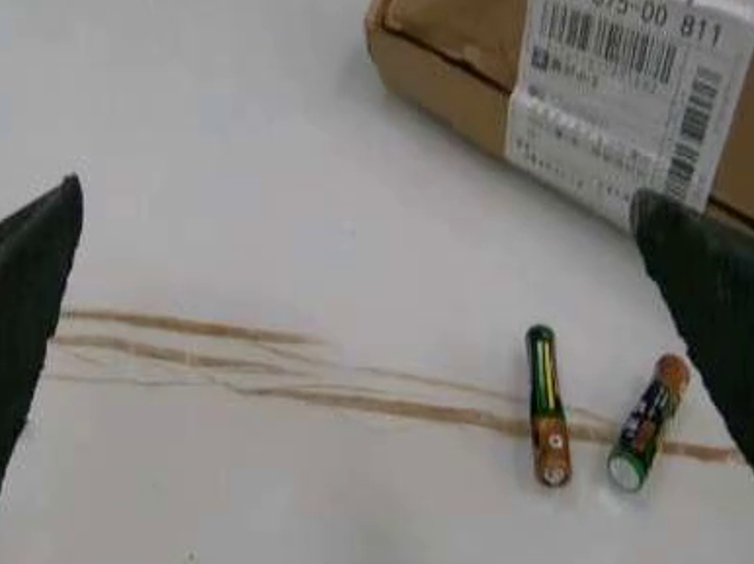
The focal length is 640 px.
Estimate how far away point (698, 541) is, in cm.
17.8
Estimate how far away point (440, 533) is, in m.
0.178
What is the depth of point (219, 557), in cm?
17.4
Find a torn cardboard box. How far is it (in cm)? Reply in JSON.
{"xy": [594, 71], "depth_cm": 23.2}
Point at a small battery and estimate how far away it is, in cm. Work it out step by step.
Location: (633, 455)
Edge pixels: (619, 485), (677, 357)
Size in the image = sqrt((677 - 619)**2 + (485 - 357)**2) = 141 px
Actual size ~ 4.1 cm
Depth = focal length * actual size / size in the image = 640 * 4.1 / 141 = 18.6 cm
